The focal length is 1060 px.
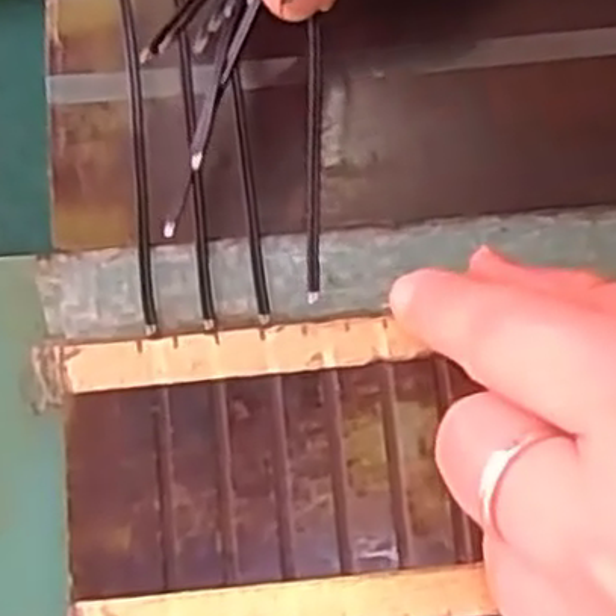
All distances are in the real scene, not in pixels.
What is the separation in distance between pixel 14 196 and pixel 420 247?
0.096 m

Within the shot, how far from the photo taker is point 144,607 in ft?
0.737

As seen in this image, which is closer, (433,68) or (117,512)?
(117,512)

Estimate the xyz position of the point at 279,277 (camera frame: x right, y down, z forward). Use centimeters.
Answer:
(-0.7, -0.7, 24.2)

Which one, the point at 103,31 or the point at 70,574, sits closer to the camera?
the point at 70,574

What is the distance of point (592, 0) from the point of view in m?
0.256

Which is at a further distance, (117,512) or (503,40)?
(503,40)

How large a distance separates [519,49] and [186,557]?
0.139 metres

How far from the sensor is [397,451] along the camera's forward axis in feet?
0.758

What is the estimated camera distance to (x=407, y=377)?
23.3cm

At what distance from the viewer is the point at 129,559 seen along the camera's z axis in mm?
226

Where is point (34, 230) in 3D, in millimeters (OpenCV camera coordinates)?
(-64, -18, 247)

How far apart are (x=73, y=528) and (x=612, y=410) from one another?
0.119m

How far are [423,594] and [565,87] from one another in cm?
12.0

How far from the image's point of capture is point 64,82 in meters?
0.249

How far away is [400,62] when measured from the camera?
0.250m

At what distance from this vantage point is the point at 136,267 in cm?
24.2

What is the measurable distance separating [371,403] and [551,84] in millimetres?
88

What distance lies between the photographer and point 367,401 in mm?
232

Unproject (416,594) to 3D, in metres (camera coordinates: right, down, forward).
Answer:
(0.022, 0.058, 0.225)

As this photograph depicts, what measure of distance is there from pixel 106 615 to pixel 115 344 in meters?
0.055
